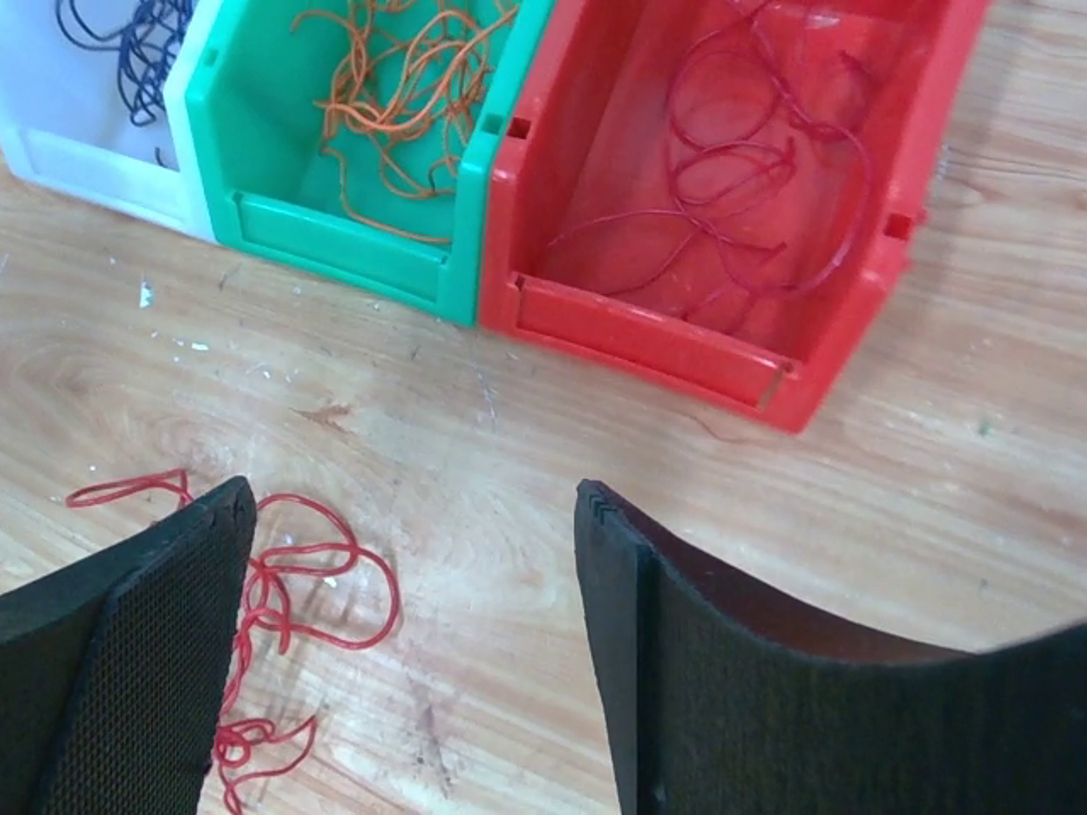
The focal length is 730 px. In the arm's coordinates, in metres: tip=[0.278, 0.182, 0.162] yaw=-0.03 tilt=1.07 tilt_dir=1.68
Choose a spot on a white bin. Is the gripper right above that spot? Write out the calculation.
White bin: pixel (78, 151)
Going straight down, the gripper lands at: (525, 518)
Error right in the picture ≈ -0.188 m
Error up in the picture ≈ 0.159 m
Picture right, in the arm's axes = (cos(yaw), sin(yaw)) = (cos(-0.03), sin(-0.03)) = (1.000, -0.030)
Picture up, in the arm's axes = (-sin(yaw), cos(yaw)) = (0.030, 1.000)
Move = error right × picture right + error up × picture up = -0.188 × (1.000, -0.030) + 0.159 × (0.030, 1.000) = (-0.183, 0.165) m
New position = tip + move = (0.278, 0.182) + (-0.183, 0.165) = (0.095, 0.347) m
Length of the move = √((-0.183)² + 0.165²) = 0.246 m
Lined up (within 0.02 m)? 0.246 ≥ 0.02, so no
